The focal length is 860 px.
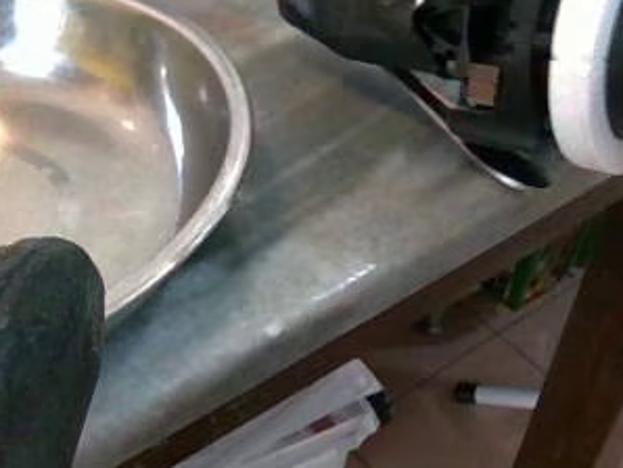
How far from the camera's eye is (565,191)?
0.817ft

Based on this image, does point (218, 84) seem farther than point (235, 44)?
No

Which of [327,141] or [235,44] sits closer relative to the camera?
[327,141]

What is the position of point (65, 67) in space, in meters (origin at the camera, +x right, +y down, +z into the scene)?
(-0.073, -0.049, 0.253)

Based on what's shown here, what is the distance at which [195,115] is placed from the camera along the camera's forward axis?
232 mm

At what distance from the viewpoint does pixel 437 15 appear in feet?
0.748

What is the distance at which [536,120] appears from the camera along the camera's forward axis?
8.45 inches

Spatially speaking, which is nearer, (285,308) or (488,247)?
(285,308)

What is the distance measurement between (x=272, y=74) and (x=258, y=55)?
13mm

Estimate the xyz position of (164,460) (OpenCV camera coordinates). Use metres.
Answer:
(-0.034, 0.053, 0.198)

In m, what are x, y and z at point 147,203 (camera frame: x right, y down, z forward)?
(-0.043, -0.008, 0.221)

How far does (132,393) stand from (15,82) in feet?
0.380

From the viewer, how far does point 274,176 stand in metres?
0.239

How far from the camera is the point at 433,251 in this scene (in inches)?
8.81

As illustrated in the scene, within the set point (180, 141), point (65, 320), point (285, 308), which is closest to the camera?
point (65, 320)

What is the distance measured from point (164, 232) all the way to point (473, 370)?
95.0 cm

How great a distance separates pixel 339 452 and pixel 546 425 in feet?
0.660

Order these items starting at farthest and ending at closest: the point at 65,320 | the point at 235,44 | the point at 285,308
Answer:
the point at 235,44 > the point at 285,308 > the point at 65,320

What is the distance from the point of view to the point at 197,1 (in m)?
0.315

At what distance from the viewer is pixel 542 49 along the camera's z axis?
202mm

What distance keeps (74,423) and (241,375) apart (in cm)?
10.5

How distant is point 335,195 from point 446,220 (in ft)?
0.102

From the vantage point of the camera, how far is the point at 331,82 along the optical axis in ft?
0.906
